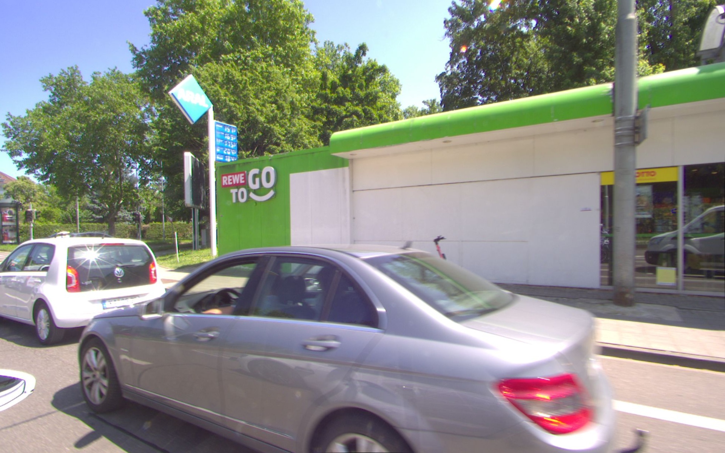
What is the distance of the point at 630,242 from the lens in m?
6.52

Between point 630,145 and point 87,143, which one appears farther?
point 87,143

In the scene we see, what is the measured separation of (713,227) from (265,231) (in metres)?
11.7

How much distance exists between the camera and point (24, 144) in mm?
37659

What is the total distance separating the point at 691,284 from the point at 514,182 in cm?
383

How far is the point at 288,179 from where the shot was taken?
12001 millimetres

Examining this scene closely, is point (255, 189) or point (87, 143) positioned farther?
point (87, 143)

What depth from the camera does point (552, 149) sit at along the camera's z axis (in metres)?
8.23

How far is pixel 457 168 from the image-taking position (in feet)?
30.6

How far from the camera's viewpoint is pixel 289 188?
1200 centimetres

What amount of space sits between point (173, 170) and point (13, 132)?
2659 cm

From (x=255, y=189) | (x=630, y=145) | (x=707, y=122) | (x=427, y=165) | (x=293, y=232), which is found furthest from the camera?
(x=255, y=189)

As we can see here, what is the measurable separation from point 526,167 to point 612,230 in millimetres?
2139

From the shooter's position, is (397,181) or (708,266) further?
(397,181)

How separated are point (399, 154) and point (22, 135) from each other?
1847 inches

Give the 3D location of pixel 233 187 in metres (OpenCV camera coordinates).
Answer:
(-4.65, -1.58, 13.36)

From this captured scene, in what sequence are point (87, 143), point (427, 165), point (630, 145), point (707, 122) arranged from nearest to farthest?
point (630, 145) < point (707, 122) < point (427, 165) < point (87, 143)

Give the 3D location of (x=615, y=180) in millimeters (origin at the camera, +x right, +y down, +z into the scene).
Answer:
(5234, -1052, 7680)

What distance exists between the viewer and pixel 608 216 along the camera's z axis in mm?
7748

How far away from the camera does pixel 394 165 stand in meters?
10.2

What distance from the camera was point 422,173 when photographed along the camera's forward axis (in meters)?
9.84

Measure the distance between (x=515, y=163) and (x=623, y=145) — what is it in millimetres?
2335

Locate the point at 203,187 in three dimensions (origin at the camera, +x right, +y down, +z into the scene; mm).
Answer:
(-9936, -2769, 23100)
